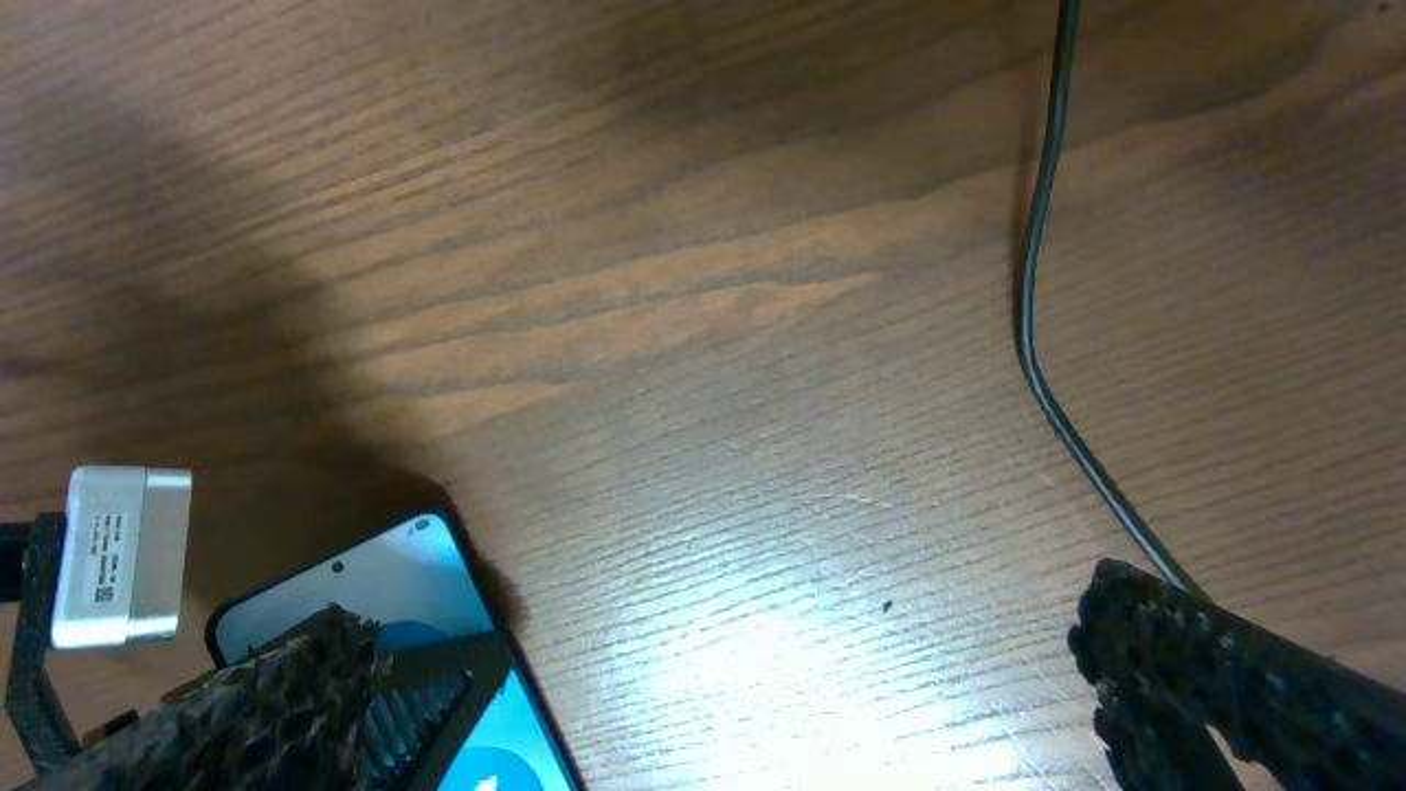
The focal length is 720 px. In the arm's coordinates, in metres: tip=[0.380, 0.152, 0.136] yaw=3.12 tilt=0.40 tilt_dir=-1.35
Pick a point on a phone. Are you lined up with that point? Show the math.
Phone: pixel (398, 578)
Where the gripper would land: (742, 478)
Offset right in the picture ≈ -0.107 m
Offset up in the picture ≈ -0.030 m
Picture right, in the arm's axes = (cos(yaw), sin(yaw)) = (cos(3.12), sin(3.12)) = (-1.000, 0.022)
Picture up, in the arm's axes = (-sin(yaw), cos(yaw)) = (-0.022, -1.000)
Move = offset right × picture right + offset up × picture up = -0.107 × (-1.000, 0.022) + (-0.030) × (-0.022, -1.000) = (0.108, 0.028) m
Goal = tip + move = (0.380, 0.152) + (0.108, 0.028) = (0.488, 0.180) m
Length of the move = √(0.108² + 0.028²) = 0.112 m
Lined up (within 0.02 m)? 0.112 ≥ 0.02, so no
